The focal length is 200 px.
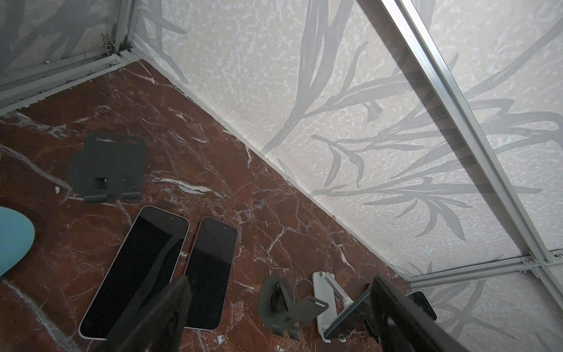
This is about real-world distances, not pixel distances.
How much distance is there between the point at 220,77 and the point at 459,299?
1.032 m

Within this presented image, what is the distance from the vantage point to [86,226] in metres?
0.246

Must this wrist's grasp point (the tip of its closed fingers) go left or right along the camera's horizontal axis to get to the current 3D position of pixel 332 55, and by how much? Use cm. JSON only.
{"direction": "right", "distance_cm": 10.4}

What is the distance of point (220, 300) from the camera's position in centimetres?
30.2

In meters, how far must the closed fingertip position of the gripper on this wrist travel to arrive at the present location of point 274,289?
0.324

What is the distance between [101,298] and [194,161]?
0.232 meters

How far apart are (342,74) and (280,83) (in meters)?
0.135

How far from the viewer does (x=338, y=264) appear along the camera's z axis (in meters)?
0.544

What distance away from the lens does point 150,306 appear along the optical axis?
0.073 metres

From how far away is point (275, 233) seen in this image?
44.7 cm

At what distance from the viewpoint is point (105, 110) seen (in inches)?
12.72

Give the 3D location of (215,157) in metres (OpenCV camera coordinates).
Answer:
(-0.142, -0.036, 0.430)

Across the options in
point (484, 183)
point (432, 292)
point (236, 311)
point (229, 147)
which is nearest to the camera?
point (236, 311)

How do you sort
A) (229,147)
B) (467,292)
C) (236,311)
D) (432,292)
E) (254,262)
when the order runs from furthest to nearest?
(432,292)
(467,292)
(229,147)
(254,262)
(236,311)

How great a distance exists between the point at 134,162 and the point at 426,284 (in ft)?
3.380

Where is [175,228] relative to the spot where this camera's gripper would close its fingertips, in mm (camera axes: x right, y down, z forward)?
(-161, 26, 211)

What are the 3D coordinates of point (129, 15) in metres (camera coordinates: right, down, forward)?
(-0.299, -0.295, 0.390)

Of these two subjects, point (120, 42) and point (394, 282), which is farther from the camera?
point (394, 282)

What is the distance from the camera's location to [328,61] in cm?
40.0

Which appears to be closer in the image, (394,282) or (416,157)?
(416,157)

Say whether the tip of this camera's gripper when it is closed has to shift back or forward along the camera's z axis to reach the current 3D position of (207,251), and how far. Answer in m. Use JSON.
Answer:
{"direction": "forward", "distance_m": 0.227}

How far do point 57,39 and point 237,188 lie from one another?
38.8 cm

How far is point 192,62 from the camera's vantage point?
0.449m

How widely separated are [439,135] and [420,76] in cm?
14.6

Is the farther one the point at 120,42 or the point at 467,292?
the point at 467,292

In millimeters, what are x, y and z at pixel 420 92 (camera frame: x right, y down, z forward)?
(285, -158, 404)

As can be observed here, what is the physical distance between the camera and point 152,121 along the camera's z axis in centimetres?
37.0
